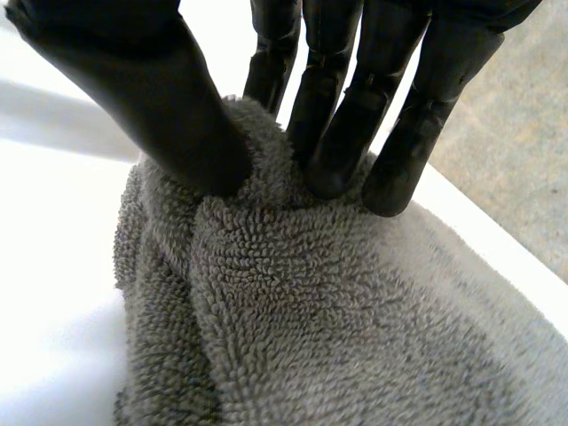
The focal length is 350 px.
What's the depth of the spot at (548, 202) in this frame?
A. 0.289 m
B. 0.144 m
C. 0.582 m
C
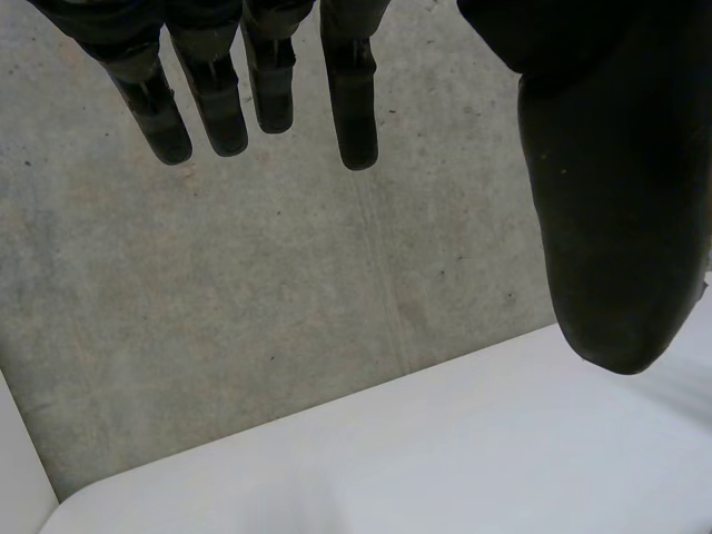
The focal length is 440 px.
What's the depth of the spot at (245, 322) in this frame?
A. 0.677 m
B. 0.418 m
A
